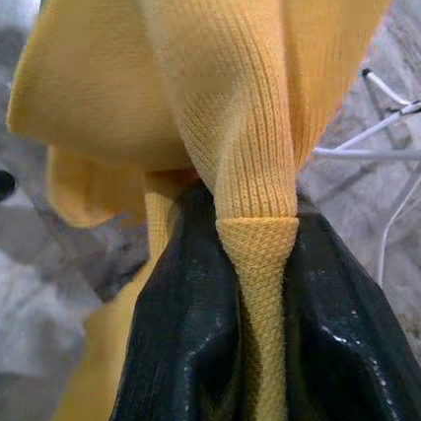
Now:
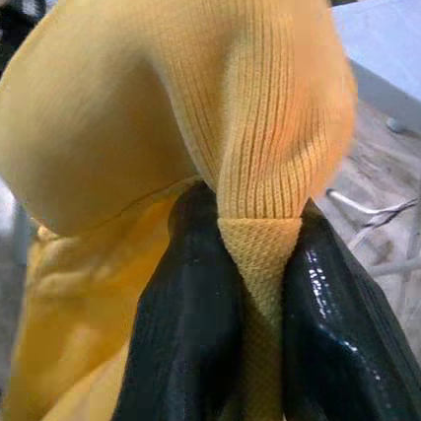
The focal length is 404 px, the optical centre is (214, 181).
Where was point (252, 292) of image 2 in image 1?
moved
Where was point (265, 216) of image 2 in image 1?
moved
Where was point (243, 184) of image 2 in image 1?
moved
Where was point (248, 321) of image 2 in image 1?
on the gripper
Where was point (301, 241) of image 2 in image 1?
on the gripper
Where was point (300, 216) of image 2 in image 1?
on the gripper
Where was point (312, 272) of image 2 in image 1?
on the gripper
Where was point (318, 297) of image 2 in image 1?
on the gripper
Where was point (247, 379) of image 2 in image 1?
on the gripper
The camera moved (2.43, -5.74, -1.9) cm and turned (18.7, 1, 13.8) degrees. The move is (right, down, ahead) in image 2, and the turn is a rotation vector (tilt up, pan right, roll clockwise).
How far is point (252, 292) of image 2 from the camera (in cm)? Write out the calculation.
Match in image 1: it moved, so can't triangulate
Depth ≈ 6.3 cm
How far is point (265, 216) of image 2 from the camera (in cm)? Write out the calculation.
Match in image 1: it moved, so can't triangulate
Depth ≈ 6.4 cm
